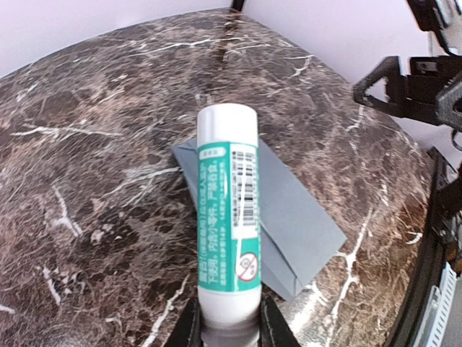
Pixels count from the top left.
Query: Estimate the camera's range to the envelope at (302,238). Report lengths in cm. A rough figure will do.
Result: 27
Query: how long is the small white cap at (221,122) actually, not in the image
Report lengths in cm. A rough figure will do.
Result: 2
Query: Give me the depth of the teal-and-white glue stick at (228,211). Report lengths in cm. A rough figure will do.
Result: 8
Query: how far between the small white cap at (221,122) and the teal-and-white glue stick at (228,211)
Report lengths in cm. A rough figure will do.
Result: 3
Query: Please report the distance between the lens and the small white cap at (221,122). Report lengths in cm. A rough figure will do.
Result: 9
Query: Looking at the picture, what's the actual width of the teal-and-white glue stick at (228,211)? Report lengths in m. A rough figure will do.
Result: 0.02
